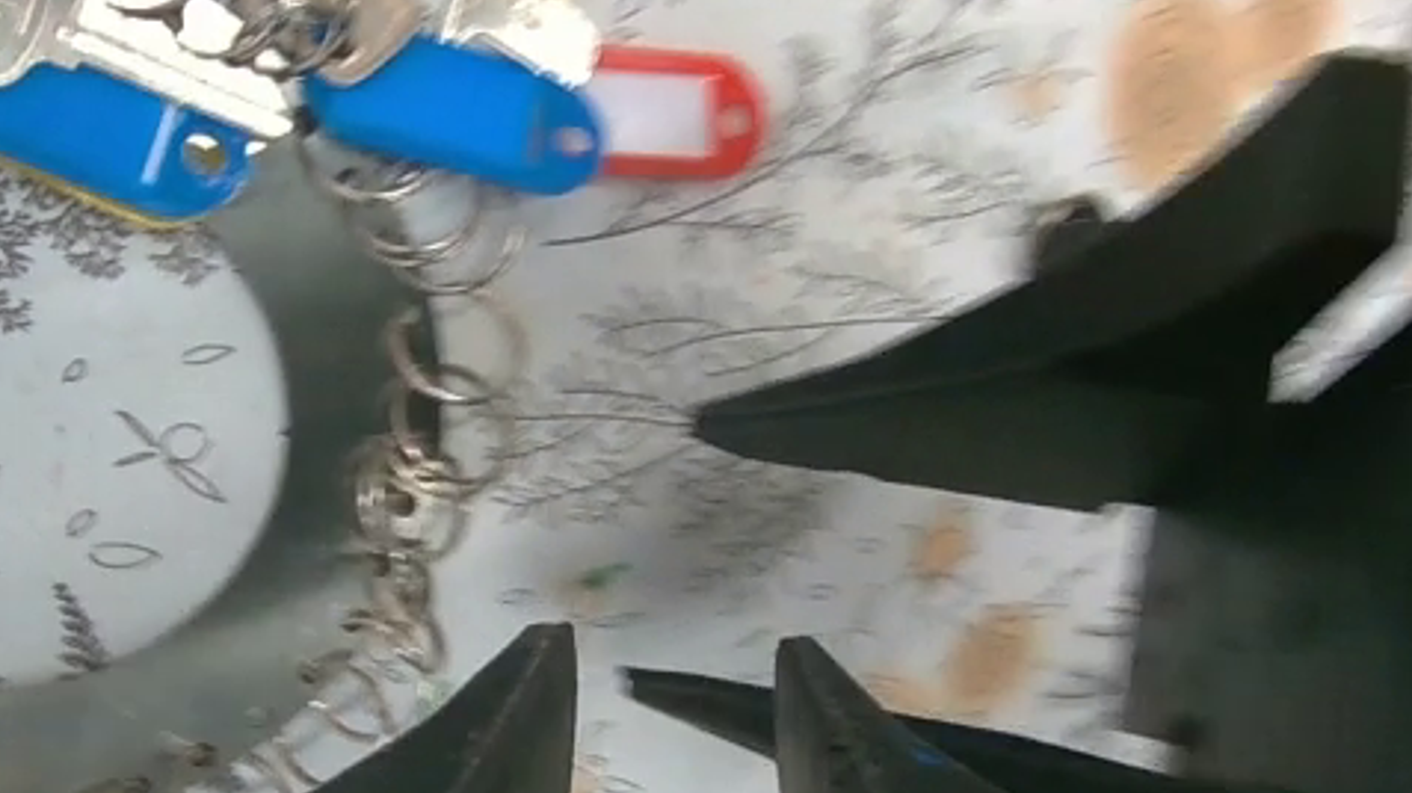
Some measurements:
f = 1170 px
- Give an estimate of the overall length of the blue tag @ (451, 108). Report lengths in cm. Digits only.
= 4.0
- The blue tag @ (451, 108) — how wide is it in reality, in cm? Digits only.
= 2.0
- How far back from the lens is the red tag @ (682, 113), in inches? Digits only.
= 8.4
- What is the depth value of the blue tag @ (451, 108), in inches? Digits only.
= 7.2
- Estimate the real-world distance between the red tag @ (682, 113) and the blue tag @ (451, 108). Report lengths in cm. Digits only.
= 4.8
